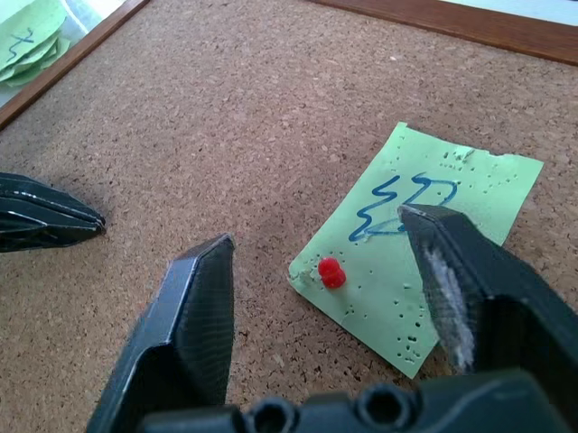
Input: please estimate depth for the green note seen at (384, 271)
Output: 11.7 centimeters.
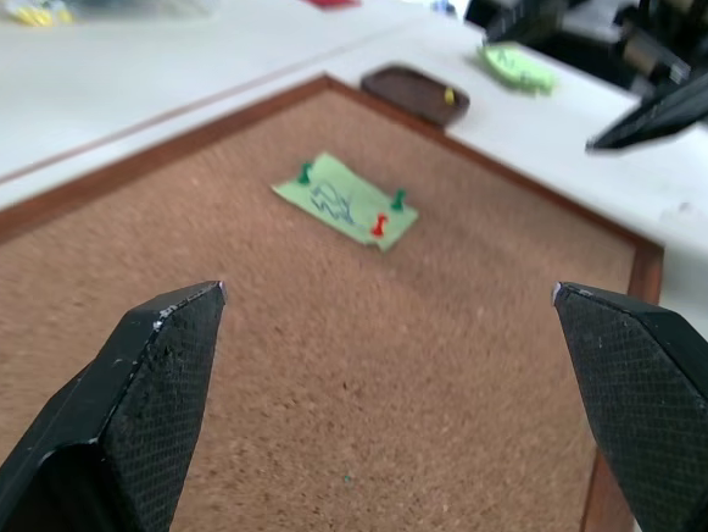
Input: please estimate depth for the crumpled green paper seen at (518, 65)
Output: 56.8 centimeters.
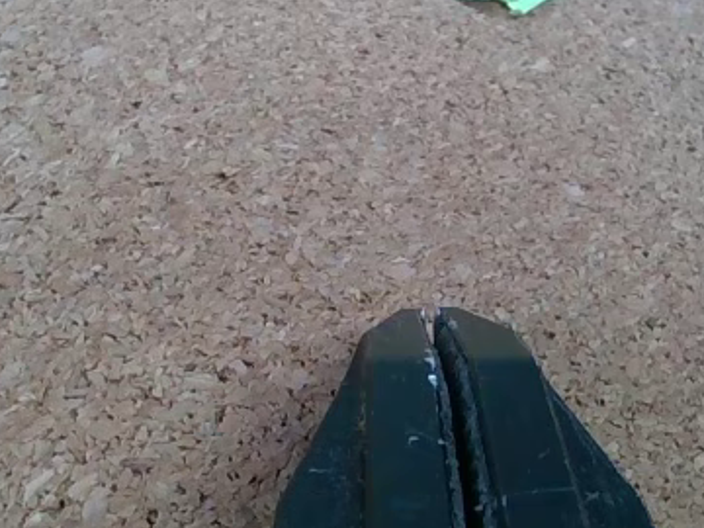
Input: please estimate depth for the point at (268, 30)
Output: 15.1 centimeters.
